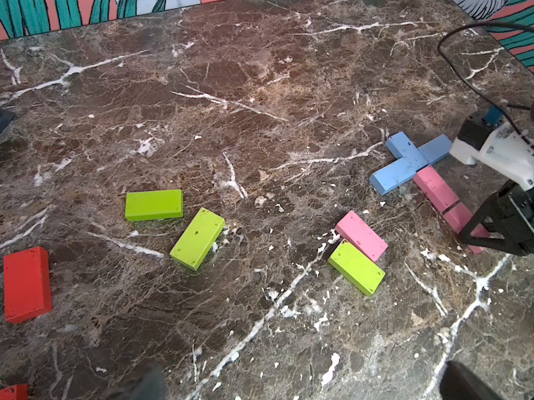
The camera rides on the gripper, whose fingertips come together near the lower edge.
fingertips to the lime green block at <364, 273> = 239 mm.
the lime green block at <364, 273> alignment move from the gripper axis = Right 71 mm / down 113 mm.
